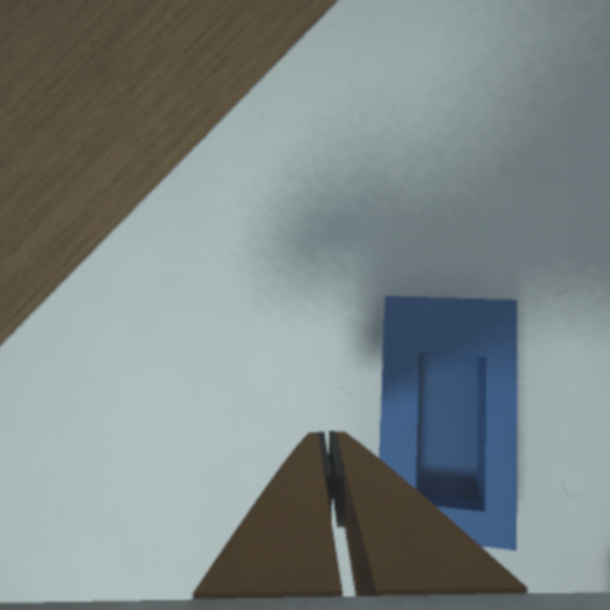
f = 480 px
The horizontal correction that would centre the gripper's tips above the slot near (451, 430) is 4.0 centimetres.
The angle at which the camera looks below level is 79°.
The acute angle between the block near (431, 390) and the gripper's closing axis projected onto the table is 86°.
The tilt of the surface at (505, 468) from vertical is 90°.
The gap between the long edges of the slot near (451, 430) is 2.3 centimetres.
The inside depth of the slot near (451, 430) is 1.4 centimetres.
